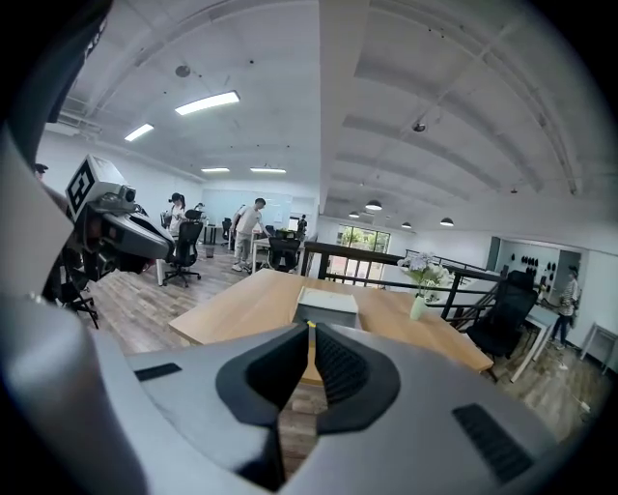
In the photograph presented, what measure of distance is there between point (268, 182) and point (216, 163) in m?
2.38

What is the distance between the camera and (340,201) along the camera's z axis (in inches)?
228.91

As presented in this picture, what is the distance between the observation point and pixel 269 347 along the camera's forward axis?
0.07 m

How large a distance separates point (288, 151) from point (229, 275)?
406.9cm

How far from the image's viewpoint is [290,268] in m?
2.60

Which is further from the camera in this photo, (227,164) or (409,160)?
(227,164)

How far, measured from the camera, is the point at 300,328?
0.10 meters

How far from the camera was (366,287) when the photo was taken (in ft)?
3.39

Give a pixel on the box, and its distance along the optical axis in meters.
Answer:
(327, 307), 0.547 meters

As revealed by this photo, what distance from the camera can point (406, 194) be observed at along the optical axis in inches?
204.68

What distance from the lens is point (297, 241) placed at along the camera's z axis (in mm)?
2397

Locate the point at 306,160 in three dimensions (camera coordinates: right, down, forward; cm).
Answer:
(-17.0, -307.2, 449.7)

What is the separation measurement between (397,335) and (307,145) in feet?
15.76

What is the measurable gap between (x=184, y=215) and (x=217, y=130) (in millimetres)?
3168

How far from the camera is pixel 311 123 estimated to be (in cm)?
289.0

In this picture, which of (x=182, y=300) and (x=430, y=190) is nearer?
(x=182, y=300)

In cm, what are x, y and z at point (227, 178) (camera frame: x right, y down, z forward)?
(-323.8, -275.8, 481.1)
